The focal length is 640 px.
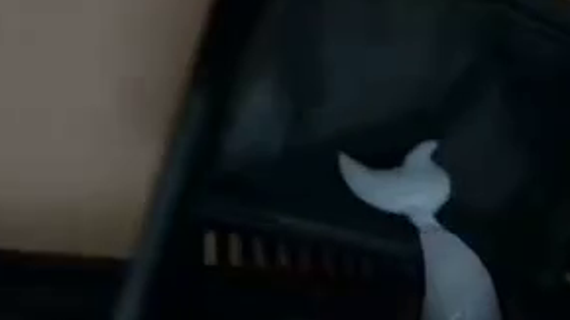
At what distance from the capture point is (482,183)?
7.20 inches

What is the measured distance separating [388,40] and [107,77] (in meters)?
0.07

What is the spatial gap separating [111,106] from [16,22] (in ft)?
0.09

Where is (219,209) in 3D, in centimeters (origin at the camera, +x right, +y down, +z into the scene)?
(-1.7, 1.4, 18.0)

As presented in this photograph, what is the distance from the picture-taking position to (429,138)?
6.83 inches

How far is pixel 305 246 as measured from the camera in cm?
18.5

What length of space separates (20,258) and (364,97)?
10.4 centimetres

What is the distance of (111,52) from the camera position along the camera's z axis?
0.525ft

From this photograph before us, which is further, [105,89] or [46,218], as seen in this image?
[46,218]

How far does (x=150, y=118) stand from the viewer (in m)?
0.17

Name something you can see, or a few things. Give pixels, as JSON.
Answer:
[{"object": "small white ghost", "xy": [437, 297]}]

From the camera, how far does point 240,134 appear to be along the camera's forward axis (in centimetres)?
17.0

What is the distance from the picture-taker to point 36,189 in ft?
0.59

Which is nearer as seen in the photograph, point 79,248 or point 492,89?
point 492,89

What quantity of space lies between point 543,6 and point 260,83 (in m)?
0.08

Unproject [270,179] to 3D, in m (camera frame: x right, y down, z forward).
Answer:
(-0.003, 0.005, 0.177)

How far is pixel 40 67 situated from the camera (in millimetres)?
161
